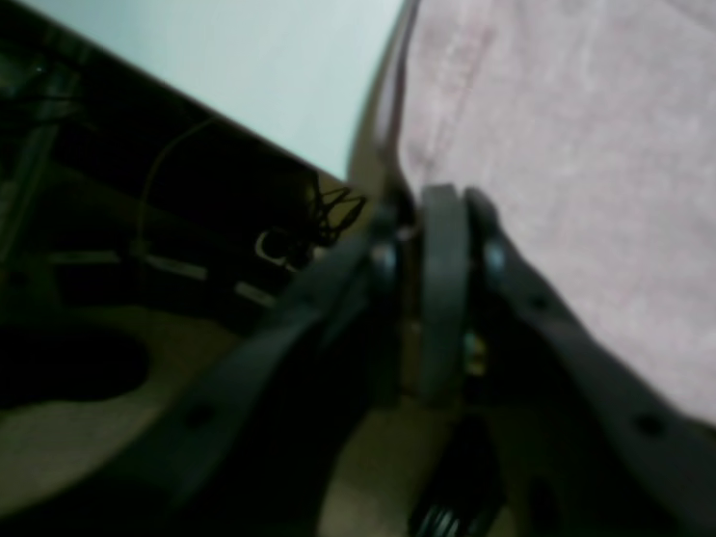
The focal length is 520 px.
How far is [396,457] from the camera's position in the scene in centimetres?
89.4

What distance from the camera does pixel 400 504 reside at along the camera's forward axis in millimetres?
897

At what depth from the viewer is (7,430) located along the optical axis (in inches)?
35.95

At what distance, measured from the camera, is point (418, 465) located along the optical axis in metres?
0.89

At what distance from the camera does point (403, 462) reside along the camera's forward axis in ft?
2.93

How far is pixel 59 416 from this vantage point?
0.91 metres

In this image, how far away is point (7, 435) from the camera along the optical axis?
915 millimetres

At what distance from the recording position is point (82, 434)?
91.1 centimetres
